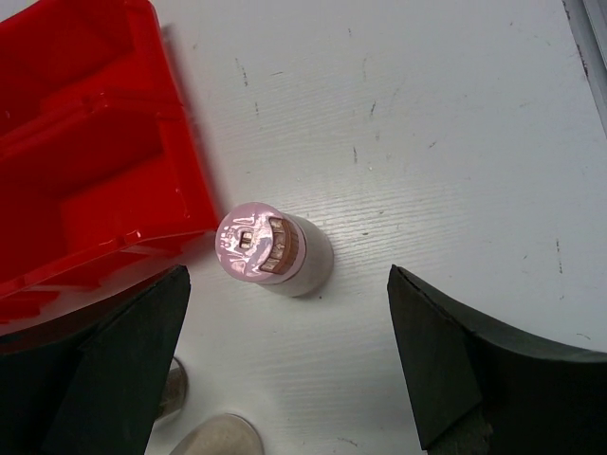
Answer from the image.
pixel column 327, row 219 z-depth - 31.4 centimeters
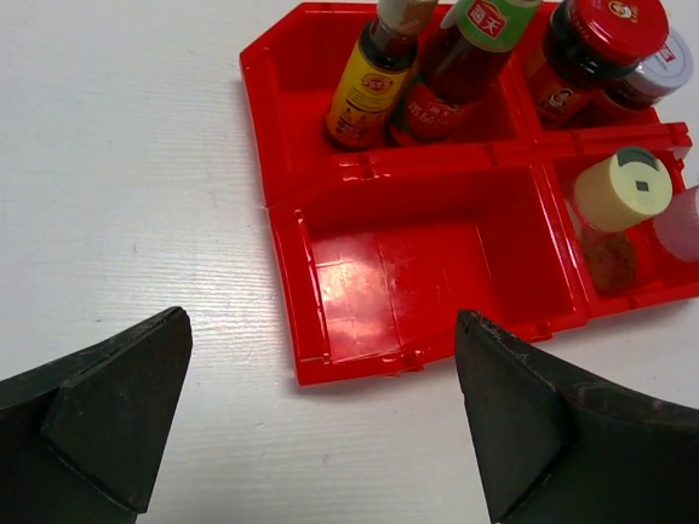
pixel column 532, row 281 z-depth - 32.8 centimeters
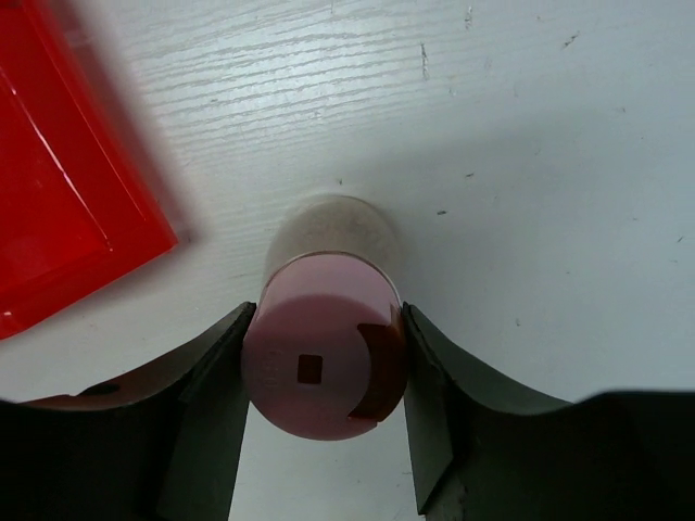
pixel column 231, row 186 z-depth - 20.5 centimeters
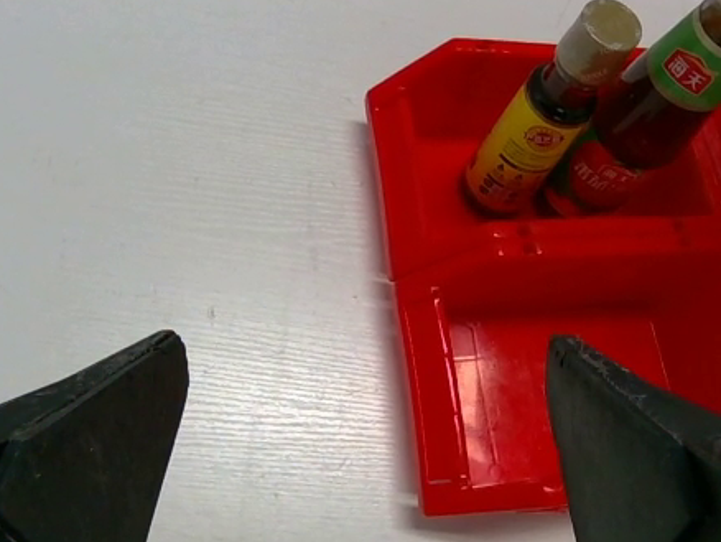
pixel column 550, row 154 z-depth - 32.8 centimeters
